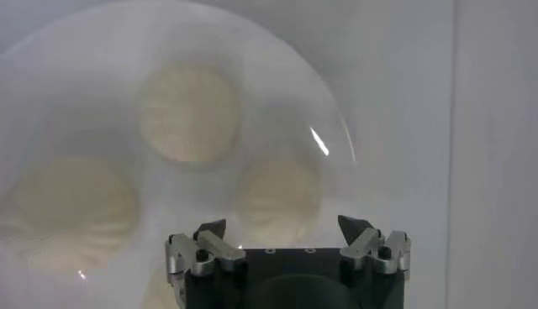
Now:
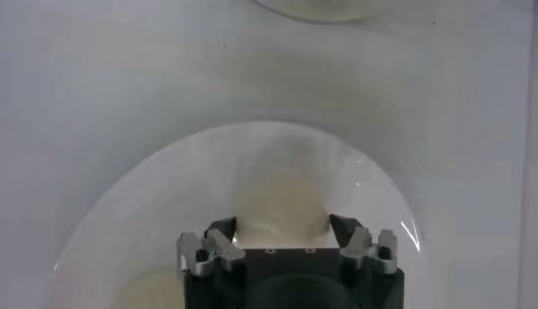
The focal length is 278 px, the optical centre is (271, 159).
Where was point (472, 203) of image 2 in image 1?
[399, 103]
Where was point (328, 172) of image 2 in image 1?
[244, 58]
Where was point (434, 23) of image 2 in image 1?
out of view
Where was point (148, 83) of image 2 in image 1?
out of view
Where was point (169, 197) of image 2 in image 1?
[73, 77]
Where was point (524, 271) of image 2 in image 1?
[450, 169]
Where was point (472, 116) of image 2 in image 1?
[396, 18]
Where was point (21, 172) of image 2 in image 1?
out of view
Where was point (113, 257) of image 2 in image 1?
[15, 137]
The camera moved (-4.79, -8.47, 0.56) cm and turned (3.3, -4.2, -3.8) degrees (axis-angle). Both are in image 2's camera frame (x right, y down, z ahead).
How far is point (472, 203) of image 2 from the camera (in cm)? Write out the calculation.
Same point in image 1: (399, 103)
Lens distortion: small
With the camera's turn undone = (399, 103) rotated by (-3.3, 4.2, 3.8) degrees = (426, 127)
Disparity in y = 127 - 203 = -76 px
Pixels from centre = 127 - 159 = -32 px
Depth = (focal length · move down - pixels from centre · move ahead) / disparity = (278 · (-8.47) - (-32) · 0.56) / (-76) = (-2354.66 - (-17.92)) / (-76) = -2336.74 / (-76) = 30.7 cm
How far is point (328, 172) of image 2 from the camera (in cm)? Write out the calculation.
Same point in image 1: (244, 58)
Lens distortion: small
With the camera's turn undone = (244, 58) rotated by (-3.3, 4.2, 3.8) degrees = (271, 75)
Disparity in y = 75 - 172 = -97 px
Pixels from centre = 75 - 159 = -84 px
Depth = (focal length · move down - pixels from centre · move ahead) / disparity = (278 · (-8.47) - (-84) · 0.56) / (-97) = (-2354.66 - (-47.04)) / (-97) = -2307.62 / (-97) = 23.8 cm
